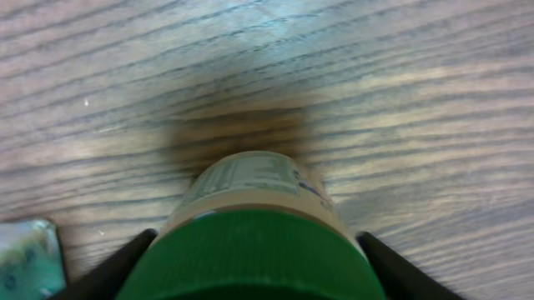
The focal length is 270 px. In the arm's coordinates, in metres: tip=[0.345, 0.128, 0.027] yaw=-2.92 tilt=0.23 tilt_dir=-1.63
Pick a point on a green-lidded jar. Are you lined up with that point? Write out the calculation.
Green-lidded jar: at (254, 242)
Spot straight below the gripper: (260, 207)
Error right in the image ~ -0.004 m
Error up in the image ~ 0.020 m (measured in the arm's xy plane; from this camera angle, the point appears below the landing spot)
Image right, in the arm's axes = (cos(yaw), sin(yaw)) = (cos(-2.92), sin(-2.92)) = (-0.976, -0.220)
Image up, in the arm's axes = (-sin(yaw), cos(yaw)) = (0.220, -0.976)
Move = error right * image right + error up * image up = -0.004 * (-0.976, -0.220) + 0.020 * (0.220, -0.976) = (0.008, -0.019) m
New position = tip + move = (0.345, 0.128) + (0.008, -0.019) = (0.353, 0.109) m
Distance to move = sqrt(0.008**2 + (-0.019)**2) = 0.021 m
Lined up (within 0.02 m)? 0.021 >= 0.02, so no
